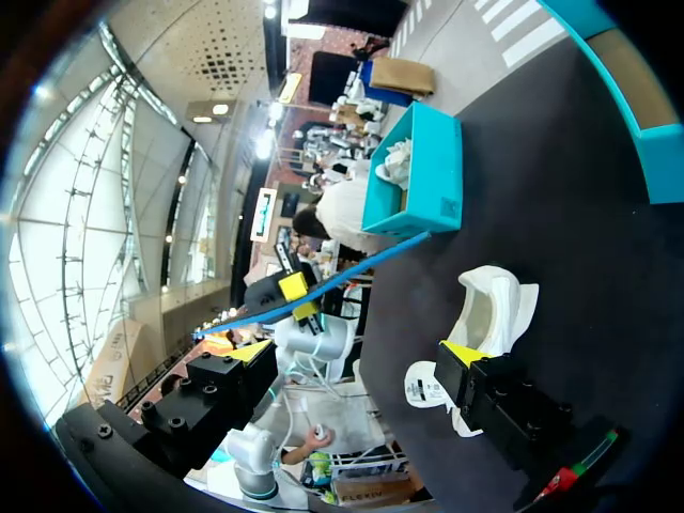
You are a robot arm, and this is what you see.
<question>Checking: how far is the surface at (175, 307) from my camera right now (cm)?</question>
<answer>453 centimetres</answer>
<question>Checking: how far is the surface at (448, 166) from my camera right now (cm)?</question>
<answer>45 centimetres</answer>
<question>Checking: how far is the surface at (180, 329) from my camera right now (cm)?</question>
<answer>452 centimetres</answer>
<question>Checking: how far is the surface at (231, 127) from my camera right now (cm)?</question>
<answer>477 centimetres</answer>
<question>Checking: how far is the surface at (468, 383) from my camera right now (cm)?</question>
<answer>7 centimetres</answer>
